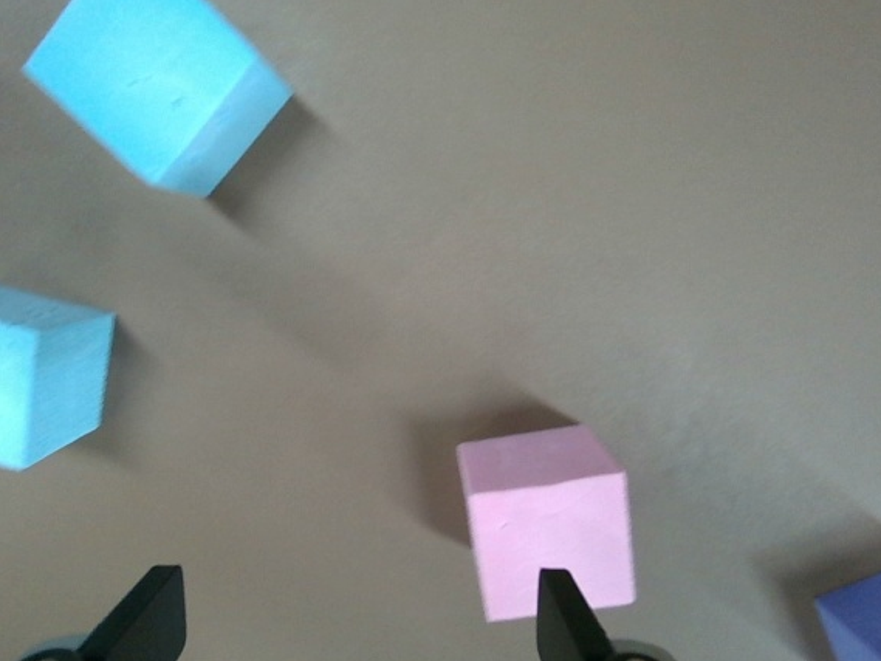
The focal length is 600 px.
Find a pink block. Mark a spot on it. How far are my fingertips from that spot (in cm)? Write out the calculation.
Where the fingertips would meet: pixel (360, 601), depth ~ 16.4 cm
Pink block: pixel (545, 520), depth ~ 24.2 cm
Forward = object depth - fingertip depth = 24.2 - 16.4 = 7.8 cm
Right of the fingertips ~ 7.0 cm
Down from the fingertips ~ -0.3 cm
Distance = sqrt(forward**2 + right**2 + down**2) = sqrt(7.8**2 + 7.0**2 + (-0.3)**2) = 10.5 cm
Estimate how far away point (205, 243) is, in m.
0.28
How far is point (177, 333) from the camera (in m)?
0.29
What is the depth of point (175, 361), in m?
0.29
